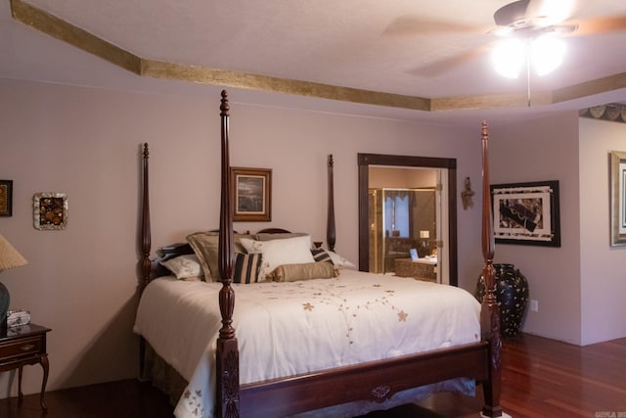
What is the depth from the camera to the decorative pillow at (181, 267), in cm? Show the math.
Opposite edges: (161, 265), (199, 262)
Real size across the view: about 28.7 cm
Apparent size = sqrt((199 - 161)^2 + (265 - 262)^2) = 38 px
Focal length: about 500 px
Distance = focal length * real size / apparent size = 500 * 28.7 / 38 = 377.6 cm
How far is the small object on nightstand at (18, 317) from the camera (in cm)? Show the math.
Opposite edges: (6, 318), (31, 318)
Real size across the view: about 16.2 cm
Apparent size = 31 - 6 = 25 px
Distance = focal length * real size / apparent size = 500 * 16.2 / 25 = 324.0 cm
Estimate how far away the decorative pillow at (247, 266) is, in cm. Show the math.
Opposite edges: (247, 253), (247, 284)
Real size across the view: about 22.5 cm
Apparent size = 284 - 253 = 31 px
Distance = focal length * real size / apparent size = 500 * 22.5 / 31 = 362.9 cm
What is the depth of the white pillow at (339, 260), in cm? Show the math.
Opposite edges: (326, 250), (356, 268)
Real size across the view: about 31.3 cm
Apparent size = sqrt((356 - 326)^2 + (268 - 250)^2) = 35 px
Distance = focal length * real size / apparent size = 500 * 31.3 / 35 = 447.1 cm
